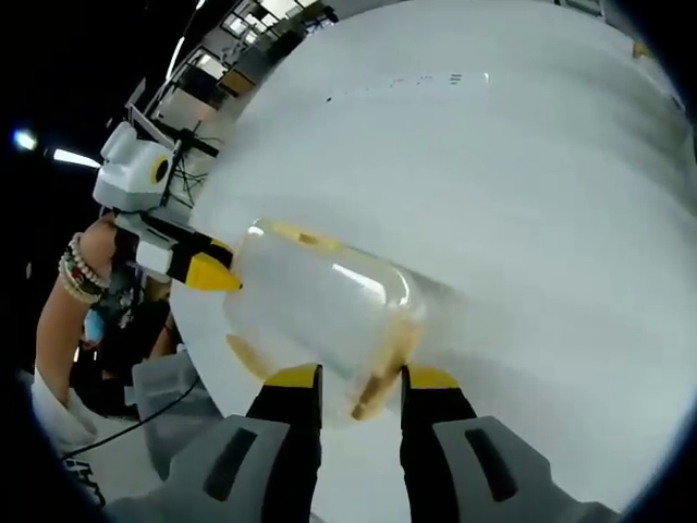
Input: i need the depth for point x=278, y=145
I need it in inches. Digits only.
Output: 14.0
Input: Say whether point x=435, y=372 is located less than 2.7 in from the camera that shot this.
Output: No.
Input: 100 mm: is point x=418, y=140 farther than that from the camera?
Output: Yes.
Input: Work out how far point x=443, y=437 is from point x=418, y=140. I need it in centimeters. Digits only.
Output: 24.2
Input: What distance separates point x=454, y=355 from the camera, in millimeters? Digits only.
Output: 153
